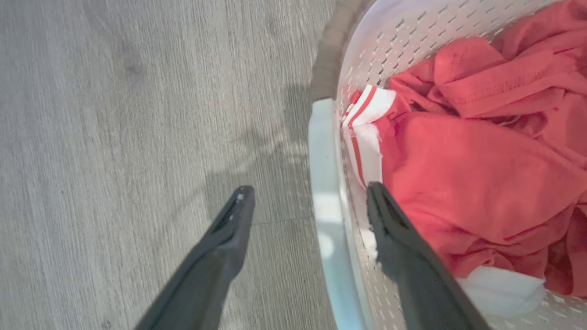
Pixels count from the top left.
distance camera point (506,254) around 199mm
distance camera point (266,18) around 263mm
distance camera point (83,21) around 283mm
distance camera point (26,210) around 299mm
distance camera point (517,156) around 180mm
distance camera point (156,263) around 285mm
